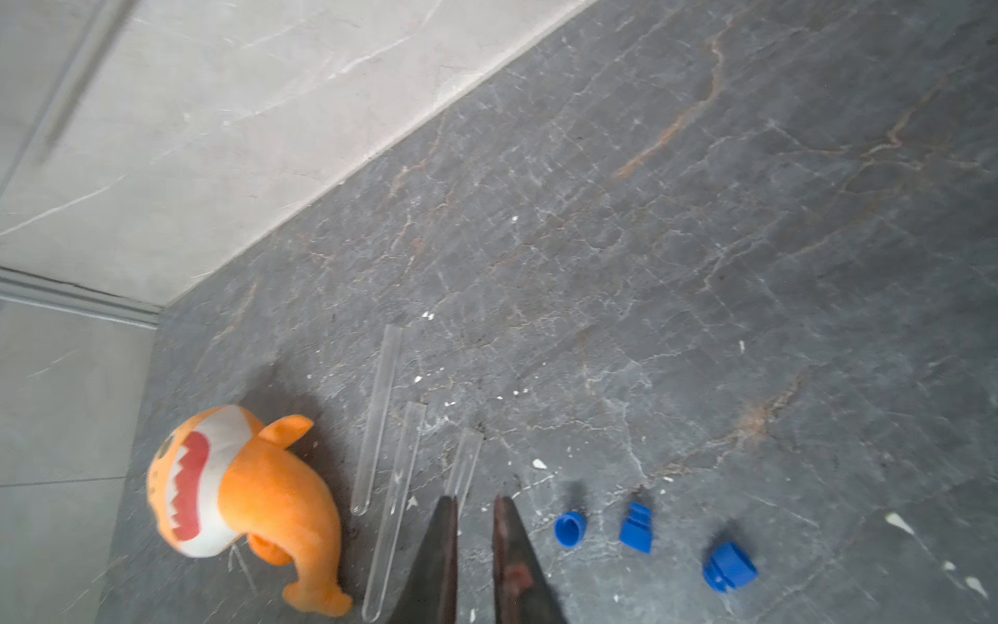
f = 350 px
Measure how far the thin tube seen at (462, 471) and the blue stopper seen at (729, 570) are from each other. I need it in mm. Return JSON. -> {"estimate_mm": 159}
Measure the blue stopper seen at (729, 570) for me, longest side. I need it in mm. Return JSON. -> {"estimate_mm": 22}
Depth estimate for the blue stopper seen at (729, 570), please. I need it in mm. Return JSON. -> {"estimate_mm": 160}
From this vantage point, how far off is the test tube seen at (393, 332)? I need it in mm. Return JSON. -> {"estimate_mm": 320}
